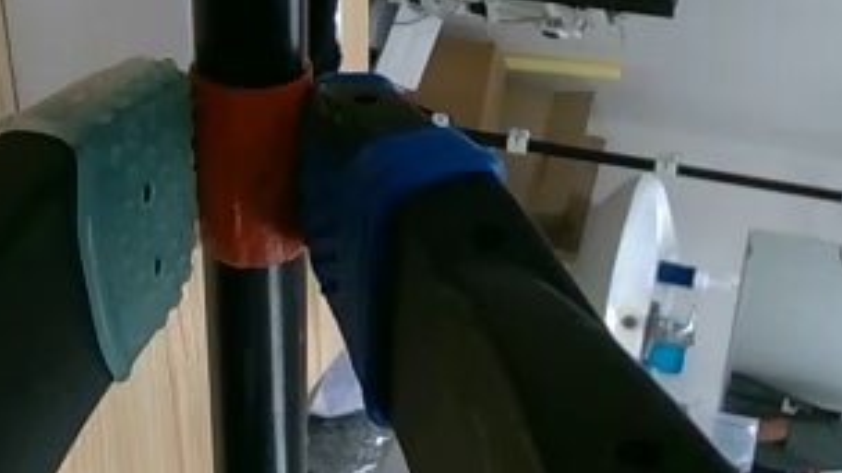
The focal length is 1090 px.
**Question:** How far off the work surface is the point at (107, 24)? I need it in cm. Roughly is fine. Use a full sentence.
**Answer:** The point at (107, 24) is 4 cm above the work surface.

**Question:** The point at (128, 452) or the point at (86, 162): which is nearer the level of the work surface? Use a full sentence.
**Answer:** The one that's lower is the point at (128, 452).

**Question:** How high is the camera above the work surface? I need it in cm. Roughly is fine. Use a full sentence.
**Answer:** The camera is 25 cm above the work surface.

